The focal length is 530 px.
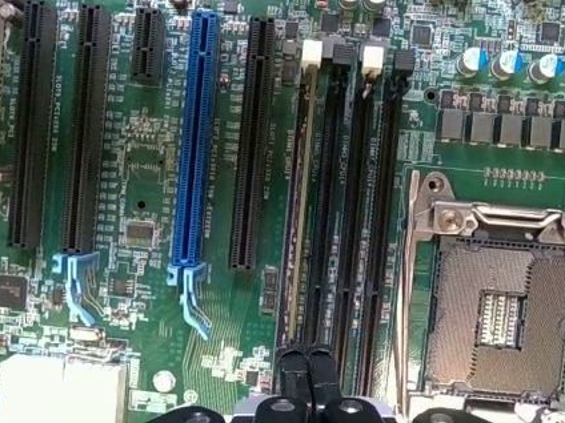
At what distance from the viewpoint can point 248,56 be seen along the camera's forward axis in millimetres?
187

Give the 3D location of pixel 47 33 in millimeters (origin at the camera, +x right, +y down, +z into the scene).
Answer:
(-85, -65, 187)

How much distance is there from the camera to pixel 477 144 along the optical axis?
19.4 cm

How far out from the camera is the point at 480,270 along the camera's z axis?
0.193 m

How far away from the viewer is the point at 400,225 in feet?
0.634

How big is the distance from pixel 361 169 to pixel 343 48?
0.043 meters

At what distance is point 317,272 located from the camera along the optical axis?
19.2 centimetres

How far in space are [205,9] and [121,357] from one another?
0.134 metres

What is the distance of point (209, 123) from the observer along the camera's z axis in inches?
7.51

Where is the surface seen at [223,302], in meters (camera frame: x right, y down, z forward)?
(-0.022, 0.034, 0.195)

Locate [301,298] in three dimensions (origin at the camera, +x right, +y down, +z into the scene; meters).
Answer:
(0.007, 0.032, 0.193)

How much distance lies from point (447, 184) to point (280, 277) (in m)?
0.069

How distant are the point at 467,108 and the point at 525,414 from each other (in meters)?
0.114

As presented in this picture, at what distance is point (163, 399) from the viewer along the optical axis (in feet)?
0.644

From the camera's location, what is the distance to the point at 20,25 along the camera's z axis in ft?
0.623

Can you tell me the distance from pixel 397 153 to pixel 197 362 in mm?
108

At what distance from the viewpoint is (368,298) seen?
7.57 inches

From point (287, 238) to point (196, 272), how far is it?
3.5cm
